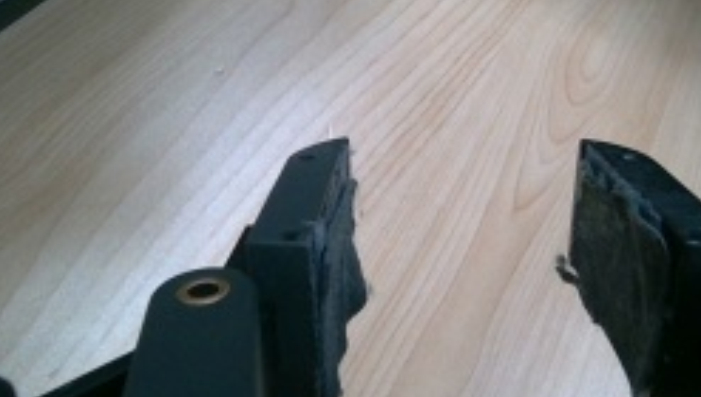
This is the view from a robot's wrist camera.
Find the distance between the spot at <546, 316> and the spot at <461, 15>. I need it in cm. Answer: ~15.0 centimetres.
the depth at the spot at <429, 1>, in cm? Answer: ~29.3 centimetres.
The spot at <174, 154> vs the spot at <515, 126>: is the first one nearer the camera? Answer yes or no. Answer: Yes.
